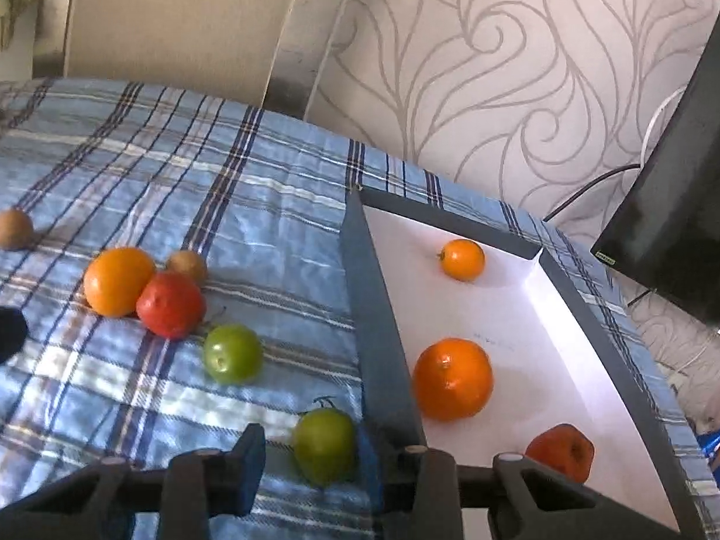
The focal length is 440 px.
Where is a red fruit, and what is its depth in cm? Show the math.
Position in the image: (172, 304)
Opposite edges: (149, 329), (194, 281)
Size in the image = sqrt((194 - 149)^2 + (329 - 281)^2) = 66 px
Actual size ≈ 3.0 cm
Depth = focal length * actual size / size in the image = 440 * 3.0 / 66 = 20.0 cm
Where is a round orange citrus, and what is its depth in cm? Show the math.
Position in the image: (451, 378)
Opposite edges: (444, 338), (460, 418)
Size in the image = sqrt((460 - 444)^2 + (418 - 338)^2) = 82 px
Actual size ≈ 3.7 cm
Depth = focal length * actual size / size in the image = 440 * 3.7 / 82 = 19.9 cm
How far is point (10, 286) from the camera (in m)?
0.187
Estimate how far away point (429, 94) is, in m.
0.499
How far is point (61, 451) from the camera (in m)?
0.140
